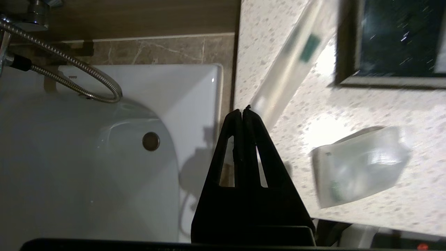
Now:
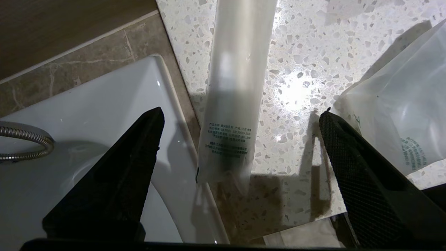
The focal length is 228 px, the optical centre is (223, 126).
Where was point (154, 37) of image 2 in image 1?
[224, 51]
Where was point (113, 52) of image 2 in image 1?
[190, 50]
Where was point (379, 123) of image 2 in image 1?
[327, 169]
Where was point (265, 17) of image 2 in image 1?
[292, 87]
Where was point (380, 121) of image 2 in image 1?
[328, 169]
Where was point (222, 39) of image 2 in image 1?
[264, 89]
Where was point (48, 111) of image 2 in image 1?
[127, 73]
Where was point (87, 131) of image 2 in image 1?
[146, 99]
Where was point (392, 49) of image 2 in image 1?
[356, 134]
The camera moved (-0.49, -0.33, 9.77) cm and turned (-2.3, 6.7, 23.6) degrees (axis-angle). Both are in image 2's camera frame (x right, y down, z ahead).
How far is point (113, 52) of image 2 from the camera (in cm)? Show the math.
In image 1: (190, 50)
Lens distortion: small
With the camera's turn undone = (190, 50) rotated by (2.3, -6.7, -23.6) degrees = (131, 63)
Shift in x = 131 − 113 = 18 px
Pixels from centre = 131 − 223 = -92 px
Depth = (focal length × move right − pixels from centre × move ahead) ÷ shift = (228 × (-0.49) − (-92) × 9.77) ÷ 18 = (-111.72 − (-898.84)) ÷ 18 = 787.12 ÷ 18 = 43.7 cm
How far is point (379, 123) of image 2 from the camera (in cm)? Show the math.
In image 1: (327, 169)
Lens distortion: small
With the camera's turn undone = (327, 169) rotated by (2.3, -6.7, -23.6) degrees = (303, 120)
Shift in x = 303 − 379 = -76 px
Pixels from centre = 303 − 223 = 80 px
Depth = (focal length × move right − pixels from centre × move ahead) ÷ shift = (228 × (-0.49) − 80 × 9.77) ÷ (-76) = (-111.72 − 781.6) ÷ (-76) = -893.32 ÷ (-76) = 11.8 cm
